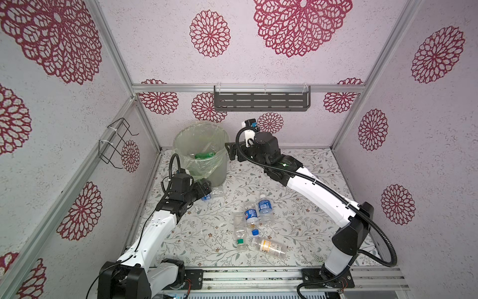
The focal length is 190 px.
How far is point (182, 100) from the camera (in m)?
1.010
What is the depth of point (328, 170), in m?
1.122
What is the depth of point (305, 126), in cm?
116.7
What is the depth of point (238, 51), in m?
0.830
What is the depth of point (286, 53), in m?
0.837
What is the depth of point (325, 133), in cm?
120.8
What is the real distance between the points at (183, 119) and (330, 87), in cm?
82.2
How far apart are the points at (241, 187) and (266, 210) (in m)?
0.210
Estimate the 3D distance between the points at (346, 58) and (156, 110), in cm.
100.6
